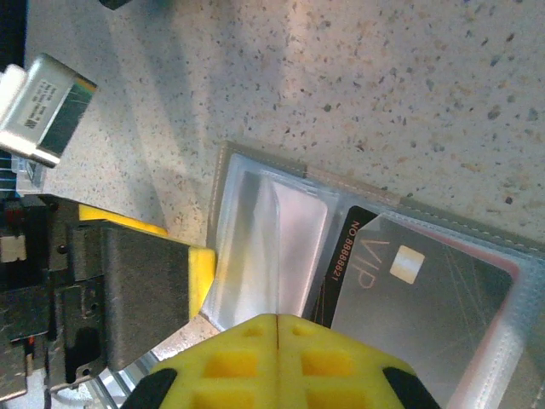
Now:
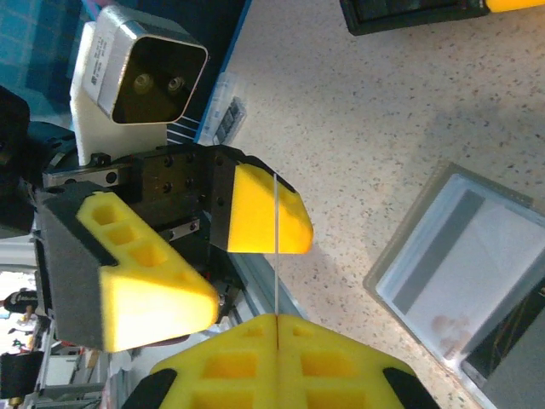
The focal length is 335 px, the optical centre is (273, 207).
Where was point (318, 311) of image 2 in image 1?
[162, 345]
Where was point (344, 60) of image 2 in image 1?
[124, 42]
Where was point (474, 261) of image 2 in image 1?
[274, 252]
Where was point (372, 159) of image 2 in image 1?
[171, 154]
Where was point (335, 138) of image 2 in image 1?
[134, 137]
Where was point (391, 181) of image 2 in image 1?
[191, 175]
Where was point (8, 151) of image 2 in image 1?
out of view
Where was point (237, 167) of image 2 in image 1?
moved
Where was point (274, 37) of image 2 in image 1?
[59, 30]
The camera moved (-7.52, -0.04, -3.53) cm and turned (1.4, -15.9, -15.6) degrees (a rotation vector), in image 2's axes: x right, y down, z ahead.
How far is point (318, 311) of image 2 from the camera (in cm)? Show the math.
In image 1: (162, 345)
Lens distortion: small
Corrected for the turn = (162, 345) rotated by (-1.4, 15.9, 15.6) degrees = (225, 324)
Disparity in x = 225 - 318 = -93 px
Pixels from centre = 225 - 273 = -48 px
Depth = (focal length * move right - pixels from centre * move ahead) / disparity = (335 * (-7.52) - (-48) * (-3.53)) / (-93) = (-2519.2 - 169.44) / (-93) = -2688.64 / (-93) = 28.9 cm
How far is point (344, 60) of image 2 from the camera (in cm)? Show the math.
In image 1: (124, 42)
Lens distortion: small
Corrected for the turn = (124, 42) rotated by (-1.4, 15.9, 15.6) degrees = (269, 42)
Disparity in x = 269 - 344 = -75 px
Pixels from centre = 269 - 273 = -4 px
Depth = (focal length * move right - pixels from centre * move ahead) / disparity = (335 * (-7.52) - (-4) * (-3.53)) / (-75) = (-2519.2 - 14.12) / (-75) = -2533.32 / (-75) = 33.8 cm
